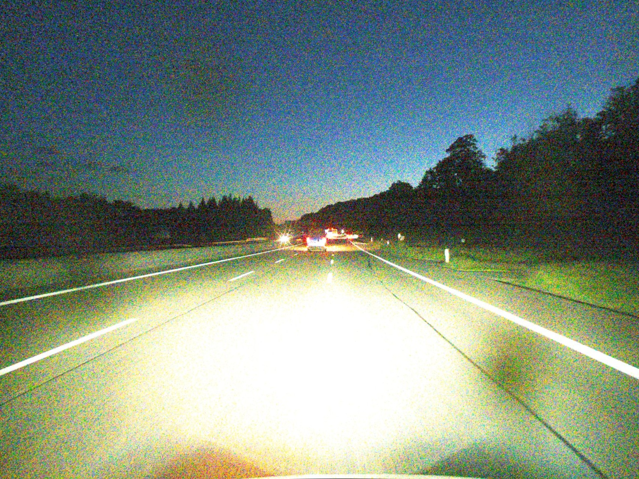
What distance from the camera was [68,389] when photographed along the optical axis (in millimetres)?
6717

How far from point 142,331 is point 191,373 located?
3.66m

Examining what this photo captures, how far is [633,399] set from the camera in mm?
6469

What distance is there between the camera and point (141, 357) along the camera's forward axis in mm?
8433

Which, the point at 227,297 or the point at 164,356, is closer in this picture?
the point at 164,356

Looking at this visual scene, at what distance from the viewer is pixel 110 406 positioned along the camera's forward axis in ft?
19.8

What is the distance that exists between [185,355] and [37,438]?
3536 mm

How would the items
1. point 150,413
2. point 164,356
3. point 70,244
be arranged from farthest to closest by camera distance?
point 70,244
point 164,356
point 150,413

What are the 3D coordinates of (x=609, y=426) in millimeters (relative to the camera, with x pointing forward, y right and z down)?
(5498, 2500, 1541)

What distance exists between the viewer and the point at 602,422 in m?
5.62

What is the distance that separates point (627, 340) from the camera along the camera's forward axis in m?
10.2

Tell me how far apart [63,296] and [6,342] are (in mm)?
7600

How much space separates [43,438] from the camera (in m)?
5.05

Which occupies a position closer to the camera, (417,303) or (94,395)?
(94,395)

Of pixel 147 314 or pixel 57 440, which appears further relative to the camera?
pixel 147 314

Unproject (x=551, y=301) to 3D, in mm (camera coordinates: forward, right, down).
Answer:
(16966, 6163, 1578)

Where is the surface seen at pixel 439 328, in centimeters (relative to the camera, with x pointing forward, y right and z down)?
(1164, 218, 153)

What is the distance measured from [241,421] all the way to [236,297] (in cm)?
1166

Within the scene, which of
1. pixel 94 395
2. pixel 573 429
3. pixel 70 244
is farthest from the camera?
pixel 70 244

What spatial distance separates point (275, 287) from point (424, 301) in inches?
231

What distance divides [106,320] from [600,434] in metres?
9.36

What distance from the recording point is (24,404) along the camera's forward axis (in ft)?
19.9

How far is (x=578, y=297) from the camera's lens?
18.3 meters
